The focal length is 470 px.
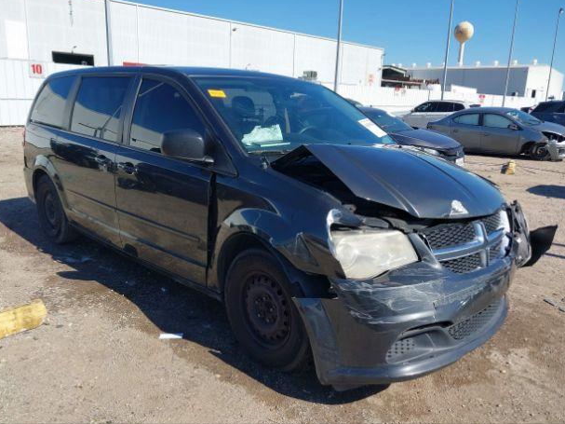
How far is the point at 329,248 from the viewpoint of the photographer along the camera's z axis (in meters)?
2.37

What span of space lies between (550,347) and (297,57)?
127ft

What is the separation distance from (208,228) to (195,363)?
89 centimetres

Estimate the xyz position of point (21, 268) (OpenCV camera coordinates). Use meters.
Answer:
(-2.59, 0.56, 4.65)

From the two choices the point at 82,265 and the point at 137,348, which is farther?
the point at 82,265

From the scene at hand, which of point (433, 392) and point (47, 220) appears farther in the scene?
point (47, 220)

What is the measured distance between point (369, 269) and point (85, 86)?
3635 mm

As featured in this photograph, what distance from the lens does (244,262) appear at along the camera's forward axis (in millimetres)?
2944

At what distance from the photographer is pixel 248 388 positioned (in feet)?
9.32

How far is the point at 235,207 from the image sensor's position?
2.99 m

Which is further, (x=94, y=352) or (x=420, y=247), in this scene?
(x=94, y=352)

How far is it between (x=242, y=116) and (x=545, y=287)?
3.28m

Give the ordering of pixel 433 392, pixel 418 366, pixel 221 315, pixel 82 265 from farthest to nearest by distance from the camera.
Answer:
pixel 82 265 → pixel 221 315 → pixel 433 392 → pixel 418 366

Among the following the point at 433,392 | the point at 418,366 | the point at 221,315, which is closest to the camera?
the point at 418,366

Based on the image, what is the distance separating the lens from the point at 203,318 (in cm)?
372

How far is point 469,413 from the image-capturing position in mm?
2681

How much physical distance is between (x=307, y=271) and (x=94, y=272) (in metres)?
2.89

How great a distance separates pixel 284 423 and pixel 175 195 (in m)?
1.71

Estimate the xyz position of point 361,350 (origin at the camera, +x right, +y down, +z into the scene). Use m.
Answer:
(0.40, 0.70, 2.37)

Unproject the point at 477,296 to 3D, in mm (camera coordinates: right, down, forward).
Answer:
(1062, 460, 2574)

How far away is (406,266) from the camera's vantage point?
96.1 inches

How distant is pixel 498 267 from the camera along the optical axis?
2.72m

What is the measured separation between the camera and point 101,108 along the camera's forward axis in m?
4.31
